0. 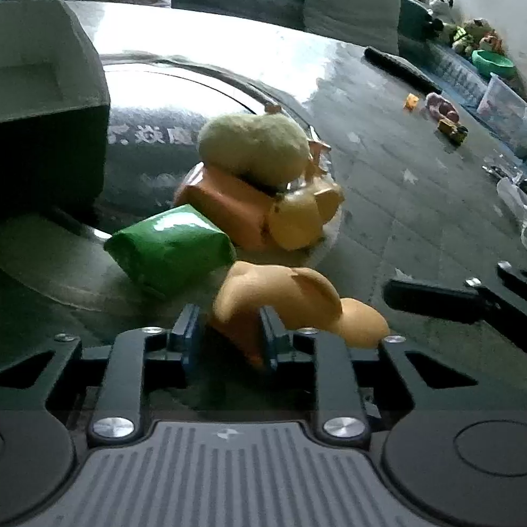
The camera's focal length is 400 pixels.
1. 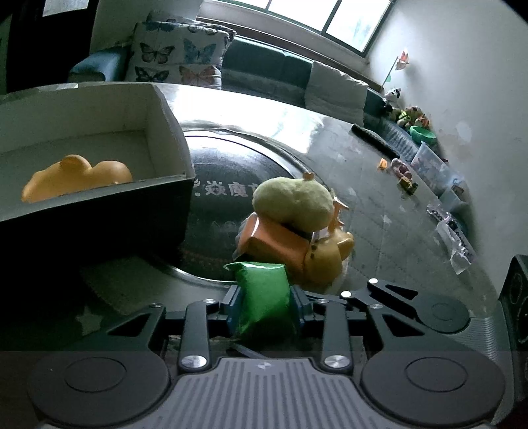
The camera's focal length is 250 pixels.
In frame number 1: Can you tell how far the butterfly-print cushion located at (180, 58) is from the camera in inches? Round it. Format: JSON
{"answer_in": 44}

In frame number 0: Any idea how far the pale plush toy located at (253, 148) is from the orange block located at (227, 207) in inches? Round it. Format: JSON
{"answer_in": 2}

